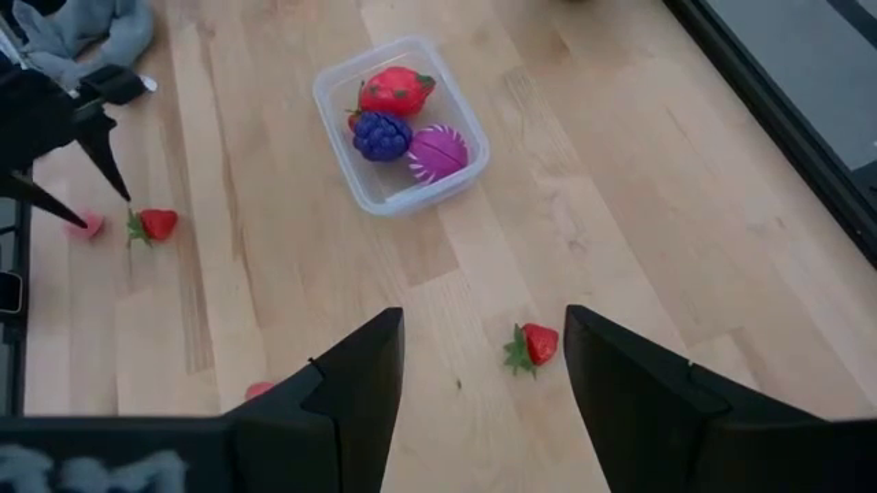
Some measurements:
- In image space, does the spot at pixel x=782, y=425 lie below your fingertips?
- Yes.
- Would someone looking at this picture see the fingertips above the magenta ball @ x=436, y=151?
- No.
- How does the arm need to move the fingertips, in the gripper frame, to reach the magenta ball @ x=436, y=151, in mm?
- 15 millimeters to the left, 1 millimeter up and 291 millimeters forward, gripper frame.
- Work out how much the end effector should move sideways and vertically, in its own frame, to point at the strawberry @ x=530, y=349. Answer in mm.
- The sideways and vertical offset from the gripper's axis to the strawberry @ x=530, y=349 is 57 millimeters to the right and 133 millimeters down.
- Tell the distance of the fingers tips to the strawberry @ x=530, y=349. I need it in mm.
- Around 240 millimeters to the strawberry @ x=530, y=349.
